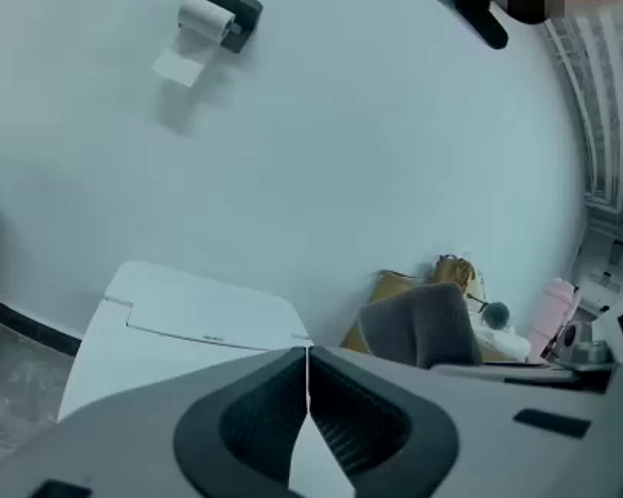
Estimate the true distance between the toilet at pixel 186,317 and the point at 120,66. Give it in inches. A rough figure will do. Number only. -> 23
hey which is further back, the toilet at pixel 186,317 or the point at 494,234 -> point at 494,234
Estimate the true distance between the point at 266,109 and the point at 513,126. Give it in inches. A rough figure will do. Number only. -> 46
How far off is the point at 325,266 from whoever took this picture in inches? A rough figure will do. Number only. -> 29
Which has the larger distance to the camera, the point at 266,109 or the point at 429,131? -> point at 429,131
